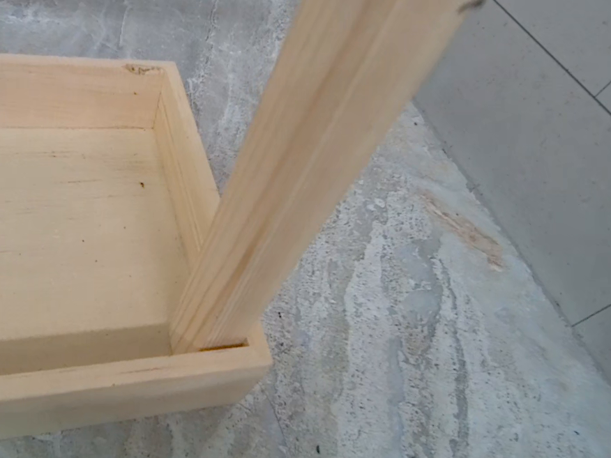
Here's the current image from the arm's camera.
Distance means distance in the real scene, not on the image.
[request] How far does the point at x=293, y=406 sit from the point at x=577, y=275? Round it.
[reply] 24 cm
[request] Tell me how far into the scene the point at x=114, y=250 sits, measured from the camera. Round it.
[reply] 19 cm
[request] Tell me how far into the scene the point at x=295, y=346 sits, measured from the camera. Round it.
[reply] 21 cm
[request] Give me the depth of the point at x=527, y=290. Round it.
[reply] 29 cm
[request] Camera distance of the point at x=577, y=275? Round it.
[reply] 36 cm
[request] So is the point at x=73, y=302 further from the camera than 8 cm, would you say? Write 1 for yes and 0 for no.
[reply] 1
